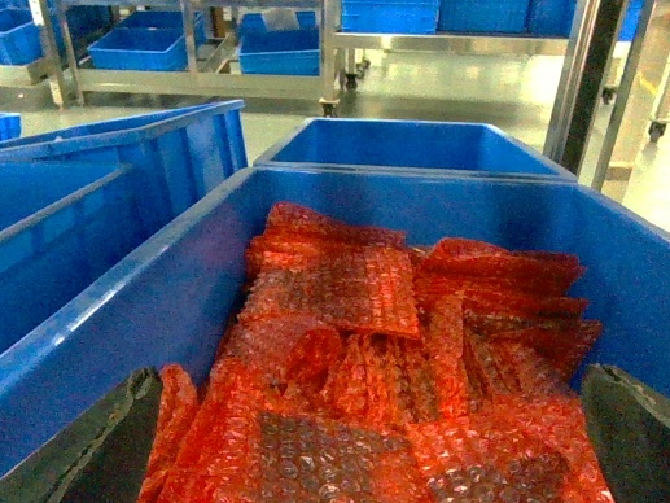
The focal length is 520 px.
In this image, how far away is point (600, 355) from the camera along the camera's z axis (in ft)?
1.438

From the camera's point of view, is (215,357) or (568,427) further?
(215,357)

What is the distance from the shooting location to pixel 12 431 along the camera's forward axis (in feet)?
0.623

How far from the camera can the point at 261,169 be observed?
1.860ft

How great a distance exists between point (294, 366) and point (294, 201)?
26.5 cm

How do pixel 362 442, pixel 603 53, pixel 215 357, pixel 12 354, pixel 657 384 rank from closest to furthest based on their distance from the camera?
pixel 12 354, pixel 362 442, pixel 657 384, pixel 215 357, pixel 603 53

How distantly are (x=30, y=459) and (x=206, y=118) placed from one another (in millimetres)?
823

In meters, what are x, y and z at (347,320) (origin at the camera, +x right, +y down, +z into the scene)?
(0.010, 0.054, 0.401)

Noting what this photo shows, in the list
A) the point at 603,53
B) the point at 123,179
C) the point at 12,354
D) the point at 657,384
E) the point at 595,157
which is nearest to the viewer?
the point at 12,354

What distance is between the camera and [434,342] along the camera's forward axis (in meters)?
0.394

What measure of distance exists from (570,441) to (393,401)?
0.349 ft

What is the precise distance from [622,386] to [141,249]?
28.1cm

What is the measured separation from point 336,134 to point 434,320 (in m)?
0.642

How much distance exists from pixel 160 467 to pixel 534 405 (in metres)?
0.209

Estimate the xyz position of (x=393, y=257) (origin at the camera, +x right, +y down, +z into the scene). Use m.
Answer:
(0.053, 0.006, 0.484)

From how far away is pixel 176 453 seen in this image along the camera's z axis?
10.09 inches

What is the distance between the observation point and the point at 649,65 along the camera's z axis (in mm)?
756

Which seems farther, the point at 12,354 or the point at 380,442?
the point at 380,442

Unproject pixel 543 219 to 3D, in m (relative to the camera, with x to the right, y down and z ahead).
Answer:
(0.220, -0.033, 0.556)

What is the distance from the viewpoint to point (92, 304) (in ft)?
0.818

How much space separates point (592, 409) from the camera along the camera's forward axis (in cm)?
9.7

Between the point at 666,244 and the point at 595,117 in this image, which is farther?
the point at 595,117

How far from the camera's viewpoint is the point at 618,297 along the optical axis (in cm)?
42.4
